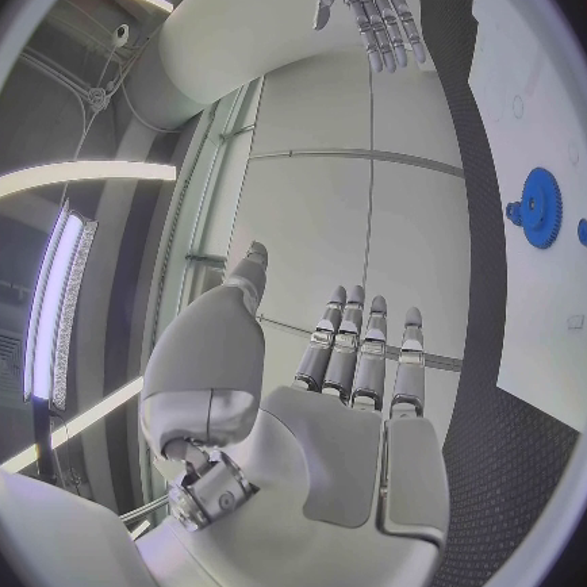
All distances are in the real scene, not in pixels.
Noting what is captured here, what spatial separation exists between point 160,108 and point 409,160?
187.9 centimetres

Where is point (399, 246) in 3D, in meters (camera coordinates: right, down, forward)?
(0.493, -0.169, 0.767)

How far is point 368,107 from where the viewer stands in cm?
85.2

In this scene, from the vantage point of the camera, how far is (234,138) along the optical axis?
146.3cm

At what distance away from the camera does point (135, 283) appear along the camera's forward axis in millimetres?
1297

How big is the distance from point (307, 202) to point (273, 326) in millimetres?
557

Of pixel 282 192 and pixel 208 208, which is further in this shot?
pixel 208 208

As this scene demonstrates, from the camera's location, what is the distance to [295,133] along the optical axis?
3.446 feet

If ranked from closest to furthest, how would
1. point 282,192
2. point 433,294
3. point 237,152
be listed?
point 433,294 → point 282,192 → point 237,152

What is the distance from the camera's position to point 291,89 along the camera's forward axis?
3.537 feet

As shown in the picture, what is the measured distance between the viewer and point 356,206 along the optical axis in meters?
0.844

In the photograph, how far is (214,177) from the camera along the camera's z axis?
4.940 ft

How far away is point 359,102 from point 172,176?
141.7 cm

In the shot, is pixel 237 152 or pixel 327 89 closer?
pixel 327 89

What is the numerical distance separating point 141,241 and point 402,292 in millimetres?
1962

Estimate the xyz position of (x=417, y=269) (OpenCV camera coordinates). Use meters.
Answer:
(0.566, -0.082, 0.736)

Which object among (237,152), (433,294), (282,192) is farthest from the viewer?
(237,152)

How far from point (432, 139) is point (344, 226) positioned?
671mm

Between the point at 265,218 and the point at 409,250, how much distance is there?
78.3cm

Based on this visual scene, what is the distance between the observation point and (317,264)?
897 mm

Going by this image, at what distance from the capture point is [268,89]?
1173 mm

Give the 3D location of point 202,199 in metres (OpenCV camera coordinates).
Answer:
(-0.839, -0.693, 1.488)

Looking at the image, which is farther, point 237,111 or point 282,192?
point 237,111
